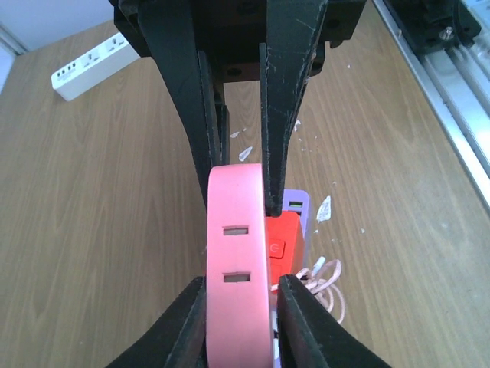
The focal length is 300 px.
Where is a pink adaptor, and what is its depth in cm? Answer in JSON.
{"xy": [239, 322], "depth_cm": 7.7}
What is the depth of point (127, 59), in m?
0.513
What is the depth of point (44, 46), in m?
0.649
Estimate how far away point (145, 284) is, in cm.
32.1
